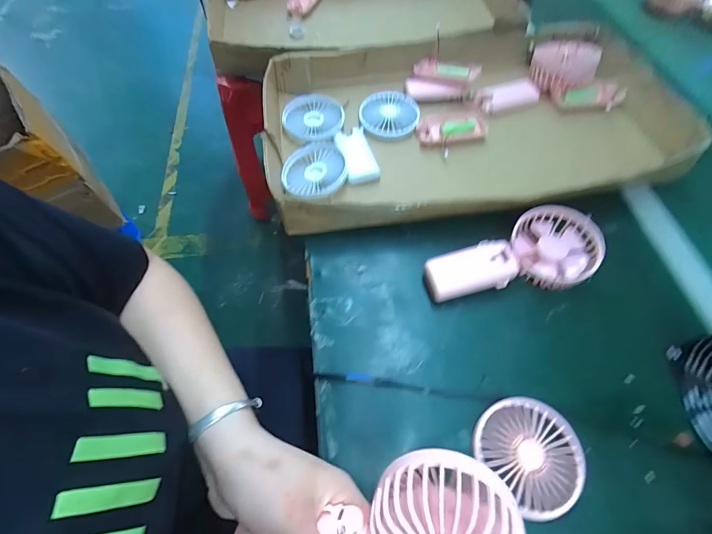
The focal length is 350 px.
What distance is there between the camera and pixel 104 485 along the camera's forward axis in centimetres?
18.7

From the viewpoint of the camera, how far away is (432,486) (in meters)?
0.199

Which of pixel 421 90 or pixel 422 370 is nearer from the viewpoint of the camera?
pixel 422 370

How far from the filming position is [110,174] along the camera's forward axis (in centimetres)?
168.1

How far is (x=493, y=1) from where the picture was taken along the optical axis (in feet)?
2.474

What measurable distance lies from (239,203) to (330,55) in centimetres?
85.4

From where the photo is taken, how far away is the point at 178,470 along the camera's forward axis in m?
0.224

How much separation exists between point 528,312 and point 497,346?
0.056 m

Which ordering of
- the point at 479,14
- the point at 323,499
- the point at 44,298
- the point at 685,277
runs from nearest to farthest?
1. the point at 44,298
2. the point at 323,499
3. the point at 685,277
4. the point at 479,14

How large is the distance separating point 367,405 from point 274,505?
137 millimetres

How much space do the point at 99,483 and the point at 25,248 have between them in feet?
0.461

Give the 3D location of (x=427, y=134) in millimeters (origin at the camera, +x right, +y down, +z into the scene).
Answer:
(99, -184, 480)

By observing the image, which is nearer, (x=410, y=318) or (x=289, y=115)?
(x=410, y=318)

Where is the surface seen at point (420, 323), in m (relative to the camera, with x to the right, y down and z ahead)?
(0.068, 0.060, 0.366)

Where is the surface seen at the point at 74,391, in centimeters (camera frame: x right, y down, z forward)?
(-15.3, 6.7, 18.7)

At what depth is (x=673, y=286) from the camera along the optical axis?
389 millimetres

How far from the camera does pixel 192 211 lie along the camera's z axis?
1.327 meters

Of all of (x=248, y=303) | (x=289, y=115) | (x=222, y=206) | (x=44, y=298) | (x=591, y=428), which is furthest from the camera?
(x=222, y=206)

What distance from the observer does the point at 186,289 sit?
1.106 ft

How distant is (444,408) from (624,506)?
0.158m

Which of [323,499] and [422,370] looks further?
[422,370]

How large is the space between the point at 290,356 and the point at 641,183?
0.544 m

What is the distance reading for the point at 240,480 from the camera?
0.219 metres
